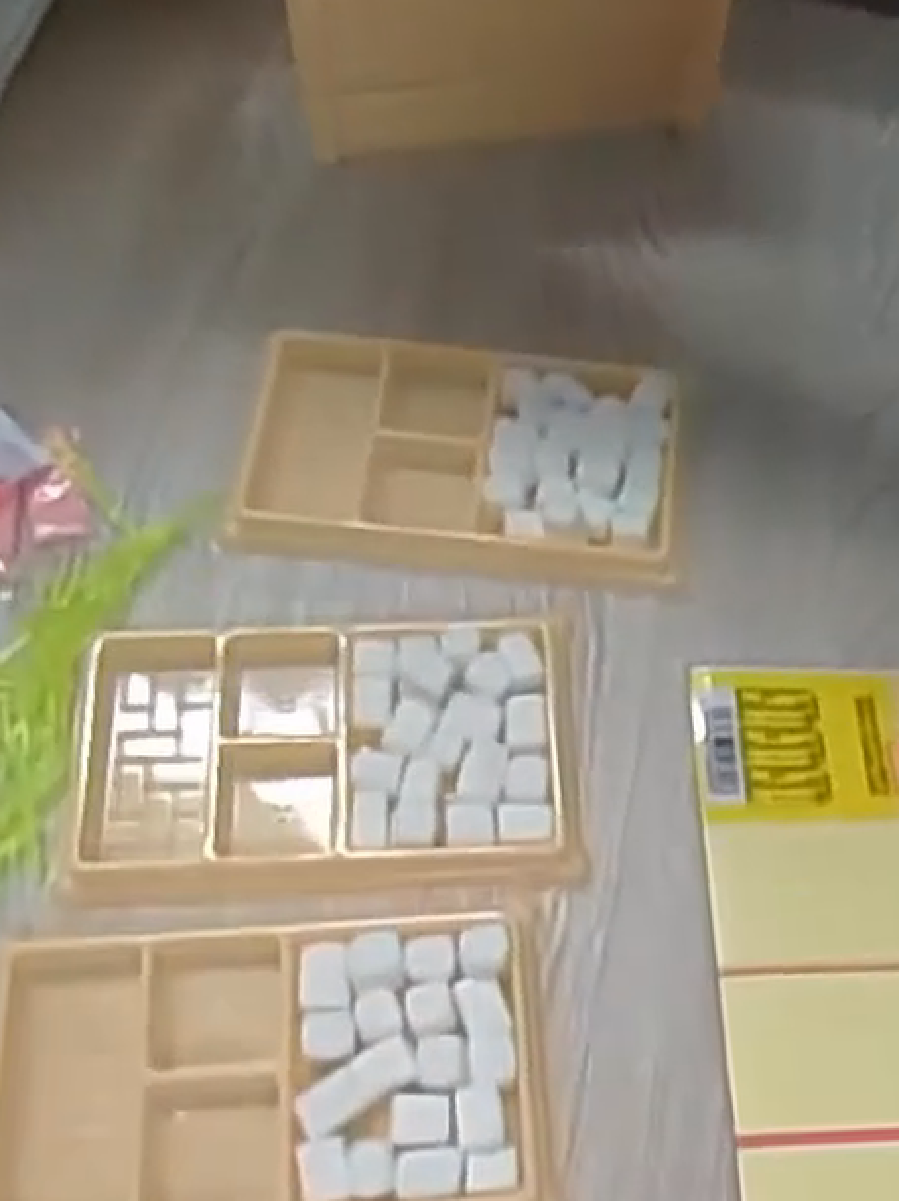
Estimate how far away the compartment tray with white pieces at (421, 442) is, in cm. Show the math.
Edge pixels: (247, 436), (681, 482)
True size: about 13.2 cm
Size in pixels = sqrt((681 - 247)^2 + (482 - 436)^2) = 436 px
Focal length: about 1420 px
Distance = focal length * true size / size in pixels = 1420 * 13.2 / 436 = 43.0 cm
